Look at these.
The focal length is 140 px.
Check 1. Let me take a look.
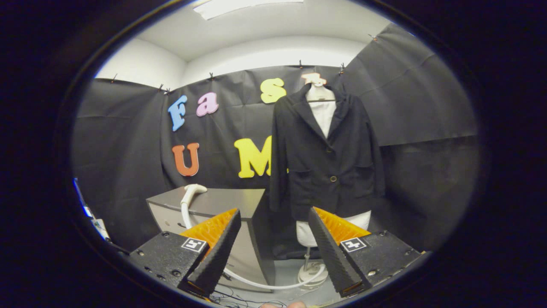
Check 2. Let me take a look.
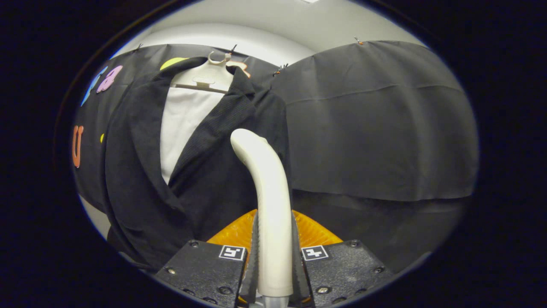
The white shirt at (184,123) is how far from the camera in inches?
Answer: about 7.4 in
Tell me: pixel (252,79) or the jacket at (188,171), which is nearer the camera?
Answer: the jacket at (188,171)
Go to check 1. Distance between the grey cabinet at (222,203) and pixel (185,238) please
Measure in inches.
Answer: about 17.6 in
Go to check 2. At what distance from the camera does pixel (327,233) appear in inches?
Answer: about 3.2 in
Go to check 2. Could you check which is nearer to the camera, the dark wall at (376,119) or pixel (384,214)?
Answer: pixel (384,214)
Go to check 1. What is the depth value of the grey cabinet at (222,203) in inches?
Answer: about 18.3 in
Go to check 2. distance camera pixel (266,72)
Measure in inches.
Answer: about 28.4 in
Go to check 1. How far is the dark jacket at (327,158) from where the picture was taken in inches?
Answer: about 19.7 in
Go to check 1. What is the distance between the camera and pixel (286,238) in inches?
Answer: about 33.2 in
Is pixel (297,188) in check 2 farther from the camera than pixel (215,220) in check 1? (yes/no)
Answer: yes
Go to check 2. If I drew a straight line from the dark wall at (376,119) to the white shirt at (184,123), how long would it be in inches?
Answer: about 17.7 in
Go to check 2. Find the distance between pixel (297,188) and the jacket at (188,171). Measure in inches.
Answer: about 15.6 in
